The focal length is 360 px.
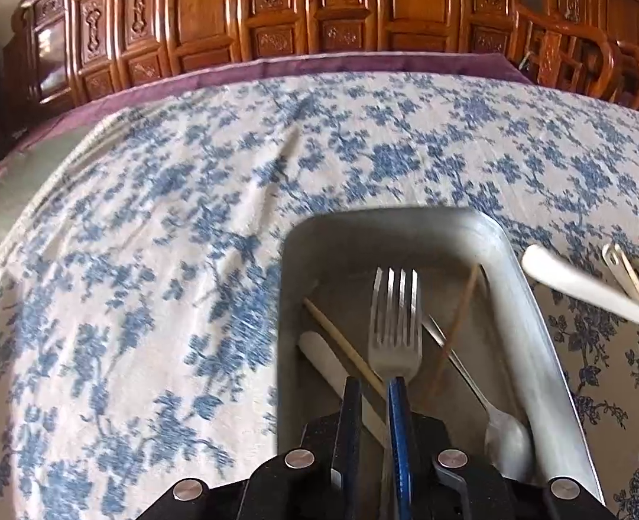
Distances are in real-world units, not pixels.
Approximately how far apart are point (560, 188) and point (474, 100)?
21.5 centimetres

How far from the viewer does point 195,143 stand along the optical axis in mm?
409

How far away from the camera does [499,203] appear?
0.931 ft

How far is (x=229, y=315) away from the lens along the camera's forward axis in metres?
0.231

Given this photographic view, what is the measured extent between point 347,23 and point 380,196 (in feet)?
3.270

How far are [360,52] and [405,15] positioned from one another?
0.204 metres

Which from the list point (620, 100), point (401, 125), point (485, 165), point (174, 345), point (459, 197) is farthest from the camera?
point (620, 100)

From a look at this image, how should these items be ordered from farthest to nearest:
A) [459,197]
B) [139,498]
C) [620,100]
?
1. [620,100]
2. [459,197]
3. [139,498]

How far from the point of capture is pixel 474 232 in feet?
0.660

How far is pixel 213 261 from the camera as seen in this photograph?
0.266 metres

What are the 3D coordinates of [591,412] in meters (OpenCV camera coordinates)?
(0.156, 0.086, 0.153)

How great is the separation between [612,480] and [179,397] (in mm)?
256

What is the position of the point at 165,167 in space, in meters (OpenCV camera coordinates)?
(-0.176, -0.106, 0.379)

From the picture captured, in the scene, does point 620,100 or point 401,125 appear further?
point 620,100

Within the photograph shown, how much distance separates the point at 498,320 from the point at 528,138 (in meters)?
0.292

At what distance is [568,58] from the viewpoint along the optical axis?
2.149ft

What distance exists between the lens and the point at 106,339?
227 millimetres

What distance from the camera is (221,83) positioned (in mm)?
912

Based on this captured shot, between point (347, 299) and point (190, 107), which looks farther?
point (190, 107)

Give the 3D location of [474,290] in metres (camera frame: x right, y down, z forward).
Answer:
(0.098, 0.018, 0.215)

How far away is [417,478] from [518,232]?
0.804ft

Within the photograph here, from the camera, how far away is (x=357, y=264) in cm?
22.8

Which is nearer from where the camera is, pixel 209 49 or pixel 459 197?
pixel 459 197
